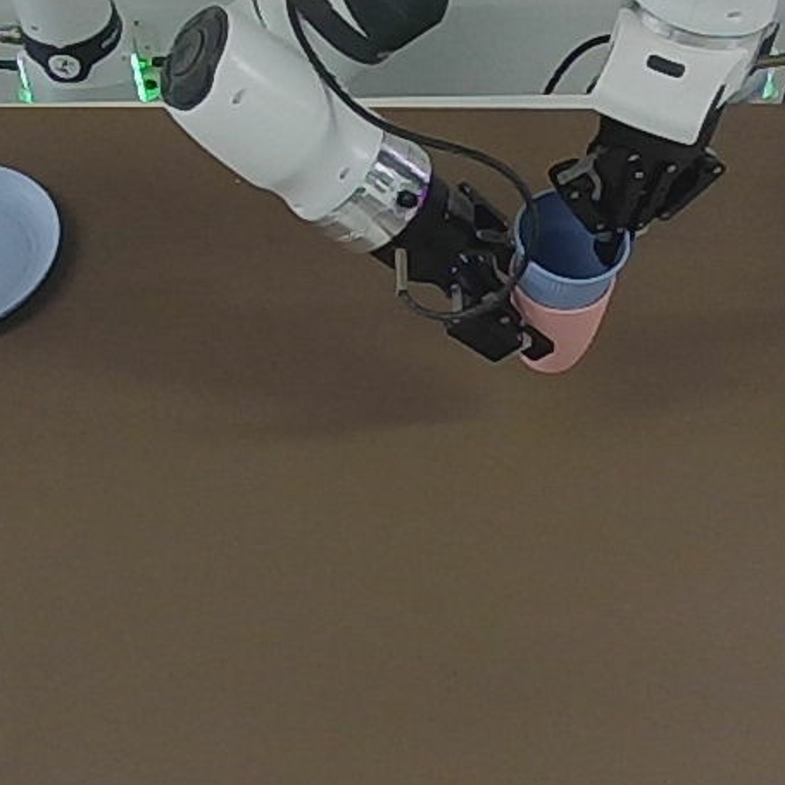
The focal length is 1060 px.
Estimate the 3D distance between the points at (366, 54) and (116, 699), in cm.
54.3
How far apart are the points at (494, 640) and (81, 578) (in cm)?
35.5
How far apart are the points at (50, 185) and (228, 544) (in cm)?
47.3
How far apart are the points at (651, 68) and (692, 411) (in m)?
0.50
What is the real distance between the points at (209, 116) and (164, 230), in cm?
51.3
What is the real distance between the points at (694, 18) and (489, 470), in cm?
49.9
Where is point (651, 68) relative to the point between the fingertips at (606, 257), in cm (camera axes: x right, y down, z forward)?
-1.2, -9.7, -19.9
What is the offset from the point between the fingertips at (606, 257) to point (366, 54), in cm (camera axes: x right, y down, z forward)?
-17.7, -13.1, -9.1
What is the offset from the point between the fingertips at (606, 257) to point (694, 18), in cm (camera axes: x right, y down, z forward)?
1.0, -12.3, -20.7
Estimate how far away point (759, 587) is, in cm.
91.3
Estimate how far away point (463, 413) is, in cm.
101.1
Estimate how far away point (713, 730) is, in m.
0.84
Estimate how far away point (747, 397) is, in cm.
102.2
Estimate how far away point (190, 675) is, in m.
0.86
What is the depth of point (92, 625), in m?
0.88
